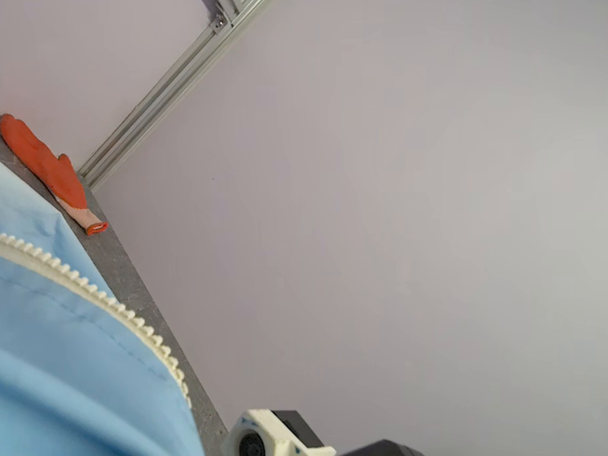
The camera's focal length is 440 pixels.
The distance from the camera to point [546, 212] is 70 cm.
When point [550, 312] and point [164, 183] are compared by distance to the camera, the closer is point [550, 312].
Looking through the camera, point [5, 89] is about 61 cm away.
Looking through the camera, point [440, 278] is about 71 cm away.
